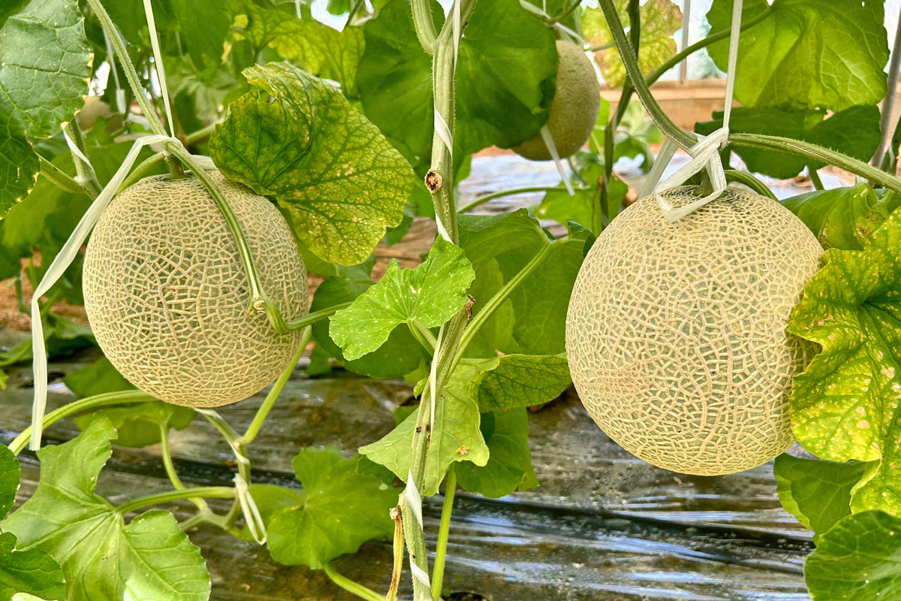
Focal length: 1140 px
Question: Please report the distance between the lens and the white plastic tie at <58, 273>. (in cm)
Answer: 59.3 cm

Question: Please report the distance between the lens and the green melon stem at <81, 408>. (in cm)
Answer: 72.3 cm

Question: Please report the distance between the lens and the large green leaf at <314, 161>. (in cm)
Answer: 64.3 cm

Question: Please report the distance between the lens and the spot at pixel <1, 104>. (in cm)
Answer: 55.0 cm

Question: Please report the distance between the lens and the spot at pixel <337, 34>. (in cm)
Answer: 84.4 cm

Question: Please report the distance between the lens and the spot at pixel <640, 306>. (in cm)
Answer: 52.1 cm

